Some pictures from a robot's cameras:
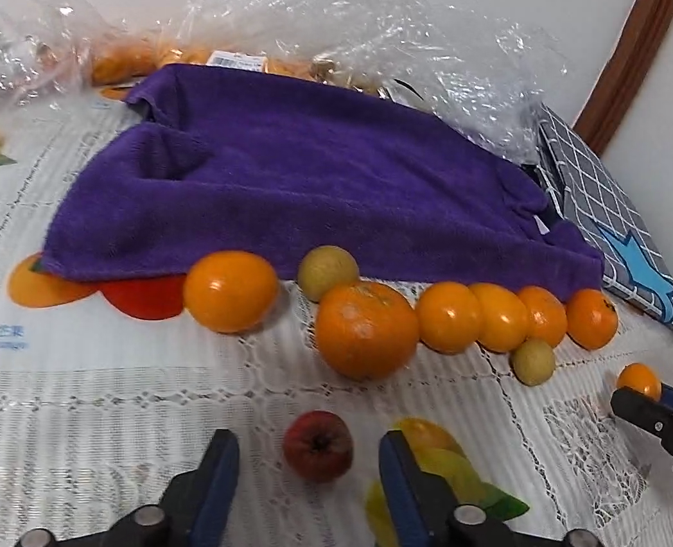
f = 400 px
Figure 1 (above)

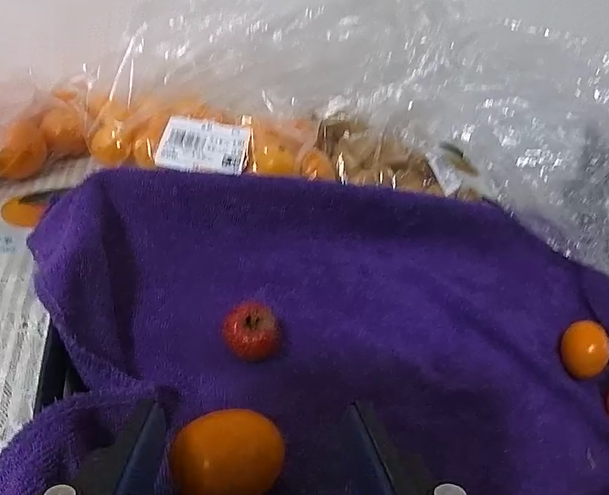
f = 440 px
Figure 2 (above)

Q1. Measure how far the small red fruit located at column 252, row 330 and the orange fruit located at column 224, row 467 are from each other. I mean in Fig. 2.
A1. It's about 6.2 cm.

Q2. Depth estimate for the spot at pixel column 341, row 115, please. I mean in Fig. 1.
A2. Approximately 34.6 cm.

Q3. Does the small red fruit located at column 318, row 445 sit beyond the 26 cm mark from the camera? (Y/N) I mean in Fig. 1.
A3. N.

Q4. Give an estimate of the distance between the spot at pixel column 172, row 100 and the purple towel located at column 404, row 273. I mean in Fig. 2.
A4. Looks like 19.1 cm.

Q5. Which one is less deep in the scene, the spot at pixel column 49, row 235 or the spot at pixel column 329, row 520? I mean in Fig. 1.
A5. The spot at pixel column 329, row 520 is closest.

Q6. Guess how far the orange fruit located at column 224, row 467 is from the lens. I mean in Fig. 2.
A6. The depth is 11.2 cm.

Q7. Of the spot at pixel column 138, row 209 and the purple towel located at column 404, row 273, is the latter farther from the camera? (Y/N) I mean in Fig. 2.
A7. Y.

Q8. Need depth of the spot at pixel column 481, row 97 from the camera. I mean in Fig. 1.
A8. That's 40.3 cm.

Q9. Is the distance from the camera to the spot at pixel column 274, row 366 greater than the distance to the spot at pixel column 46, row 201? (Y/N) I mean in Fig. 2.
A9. N.

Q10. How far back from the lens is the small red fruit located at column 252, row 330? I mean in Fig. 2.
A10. The depth is 16.6 cm.

